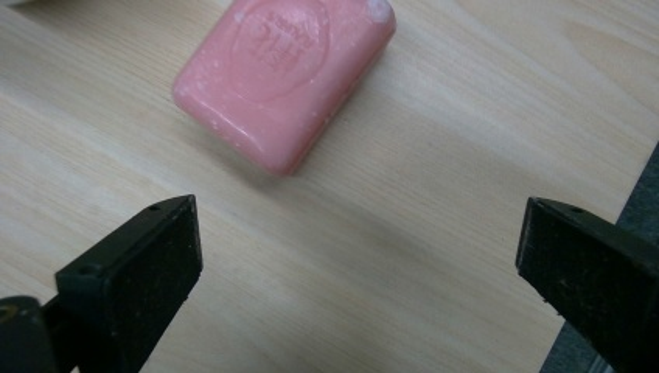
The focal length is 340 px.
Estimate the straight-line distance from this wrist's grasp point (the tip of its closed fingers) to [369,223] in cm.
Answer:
3.5

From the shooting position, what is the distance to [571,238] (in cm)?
7.5

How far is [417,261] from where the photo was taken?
145 mm

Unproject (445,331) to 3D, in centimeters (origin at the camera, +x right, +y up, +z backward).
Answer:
(5.0, -6.3, -14.5)

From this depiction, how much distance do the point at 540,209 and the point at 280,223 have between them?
9.7 cm

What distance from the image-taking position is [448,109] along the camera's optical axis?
0.15m

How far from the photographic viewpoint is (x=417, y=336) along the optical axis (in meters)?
0.14

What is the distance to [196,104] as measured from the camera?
0.12m

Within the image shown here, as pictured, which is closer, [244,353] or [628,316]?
[628,316]

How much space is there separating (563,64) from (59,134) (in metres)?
0.22

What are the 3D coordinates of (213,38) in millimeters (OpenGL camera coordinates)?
(-40, 52, -118)

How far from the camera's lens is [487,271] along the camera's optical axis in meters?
0.14

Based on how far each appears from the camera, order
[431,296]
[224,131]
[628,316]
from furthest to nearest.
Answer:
1. [431,296]
2. [224,131]
3. [628,316]

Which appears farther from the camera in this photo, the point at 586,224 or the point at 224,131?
the point at 224,131

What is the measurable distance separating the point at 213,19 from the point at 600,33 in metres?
0.17

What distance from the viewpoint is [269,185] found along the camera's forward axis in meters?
0.15

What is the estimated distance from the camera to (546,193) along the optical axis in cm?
14.5

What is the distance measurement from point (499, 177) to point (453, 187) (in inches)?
0.81

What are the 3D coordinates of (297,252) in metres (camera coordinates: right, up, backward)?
(-0.013, -0.029, -0.146)

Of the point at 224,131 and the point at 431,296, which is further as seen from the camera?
the point at 431,296

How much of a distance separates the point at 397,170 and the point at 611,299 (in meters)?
0.09

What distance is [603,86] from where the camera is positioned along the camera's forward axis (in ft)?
0.48

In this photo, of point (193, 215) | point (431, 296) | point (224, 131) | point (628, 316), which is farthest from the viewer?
point (431, 296)

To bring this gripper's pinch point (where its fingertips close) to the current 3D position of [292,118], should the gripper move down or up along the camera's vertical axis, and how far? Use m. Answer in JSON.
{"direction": "up", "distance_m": 0.030}

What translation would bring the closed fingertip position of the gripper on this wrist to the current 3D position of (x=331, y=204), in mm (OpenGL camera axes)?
(-8, -1, -33)

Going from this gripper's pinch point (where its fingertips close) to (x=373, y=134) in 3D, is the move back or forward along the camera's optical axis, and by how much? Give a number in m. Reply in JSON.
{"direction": "forward", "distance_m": 0.034}

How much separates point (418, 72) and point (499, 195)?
6.4 centimetres
